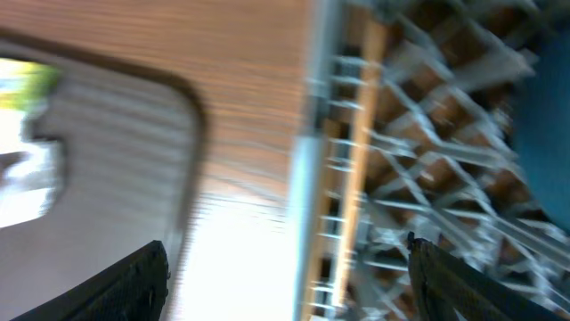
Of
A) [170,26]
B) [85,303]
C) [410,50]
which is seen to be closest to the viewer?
[85,303]

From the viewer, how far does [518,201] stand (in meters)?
0.23

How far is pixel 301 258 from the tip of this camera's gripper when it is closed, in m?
0.10

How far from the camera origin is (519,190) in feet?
0.77

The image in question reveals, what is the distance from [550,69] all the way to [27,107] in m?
0.42

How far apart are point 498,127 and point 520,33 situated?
7.3cm

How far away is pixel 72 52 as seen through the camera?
10.94 inches

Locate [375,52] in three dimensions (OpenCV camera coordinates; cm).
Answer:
(7.5, -8.6, 23.2)

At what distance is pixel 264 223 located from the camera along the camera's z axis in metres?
0.28

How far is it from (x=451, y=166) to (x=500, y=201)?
0.160ft

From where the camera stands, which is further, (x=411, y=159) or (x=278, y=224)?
(x=278, y=224)

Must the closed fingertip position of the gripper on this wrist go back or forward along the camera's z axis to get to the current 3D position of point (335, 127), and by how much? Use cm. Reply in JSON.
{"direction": "forward", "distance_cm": 15.4}

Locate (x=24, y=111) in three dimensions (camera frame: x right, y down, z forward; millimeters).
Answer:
(-238, -45, 264)

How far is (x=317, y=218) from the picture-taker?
252mm

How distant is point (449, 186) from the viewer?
24.3cm

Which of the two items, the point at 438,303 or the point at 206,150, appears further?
the point at 206,150

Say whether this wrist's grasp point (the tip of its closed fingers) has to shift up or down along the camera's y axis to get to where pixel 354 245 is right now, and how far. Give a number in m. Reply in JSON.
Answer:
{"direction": "down", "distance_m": 0.041}

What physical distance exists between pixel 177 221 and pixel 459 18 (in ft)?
0.99

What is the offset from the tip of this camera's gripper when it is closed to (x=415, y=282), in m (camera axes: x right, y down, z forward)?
(0.039, 0.001, -0.011)

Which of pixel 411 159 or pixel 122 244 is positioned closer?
pixel 411 159

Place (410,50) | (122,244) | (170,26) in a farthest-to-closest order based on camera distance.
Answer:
(122,244) → (170,26) → (410,50)

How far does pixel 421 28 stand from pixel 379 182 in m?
0.13

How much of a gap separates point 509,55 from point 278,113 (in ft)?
0.61

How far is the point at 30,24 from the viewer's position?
28.1 cm

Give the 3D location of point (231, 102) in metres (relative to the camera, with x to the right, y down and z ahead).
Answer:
(-0.047, -0.053, 0.266)

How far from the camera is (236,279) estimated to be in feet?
0.94

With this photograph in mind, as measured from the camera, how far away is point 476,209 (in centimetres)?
23.8
